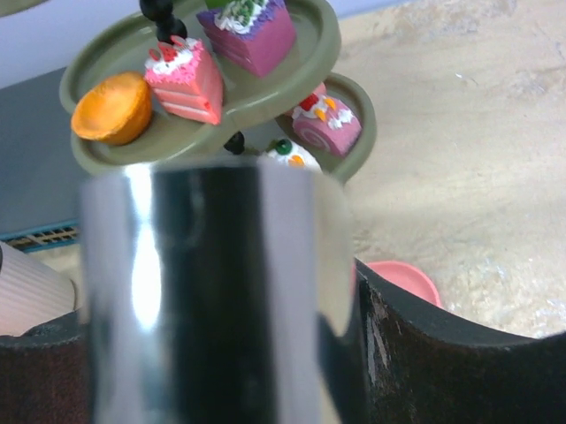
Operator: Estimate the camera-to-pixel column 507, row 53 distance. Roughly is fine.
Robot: 39 centimetres
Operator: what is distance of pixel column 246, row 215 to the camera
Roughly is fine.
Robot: 8 centimetres
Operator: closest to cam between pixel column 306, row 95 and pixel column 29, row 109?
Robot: pixel column 306, row 95
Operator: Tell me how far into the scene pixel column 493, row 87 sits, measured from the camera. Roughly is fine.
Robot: 38 centimetres
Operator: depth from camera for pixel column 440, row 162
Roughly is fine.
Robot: 35 centimetres
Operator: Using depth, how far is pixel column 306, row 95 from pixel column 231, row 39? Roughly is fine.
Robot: 7 centimetres
